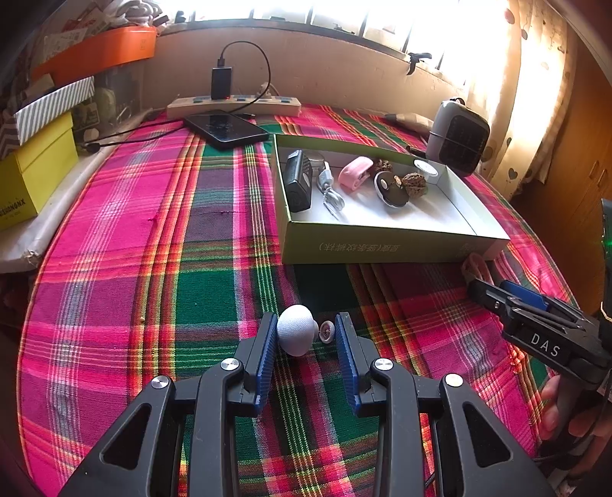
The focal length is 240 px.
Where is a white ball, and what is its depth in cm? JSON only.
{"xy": [296, 327], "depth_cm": 10.6}
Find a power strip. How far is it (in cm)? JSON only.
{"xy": [275, 106], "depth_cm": 35.9}
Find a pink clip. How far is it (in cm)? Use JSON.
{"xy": [354, 173], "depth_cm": 21.5}
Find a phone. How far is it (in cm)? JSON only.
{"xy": [226, 132], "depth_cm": 26.6}
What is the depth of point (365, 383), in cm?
7.2
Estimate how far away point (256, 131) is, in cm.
27.9
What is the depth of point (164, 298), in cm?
12.3
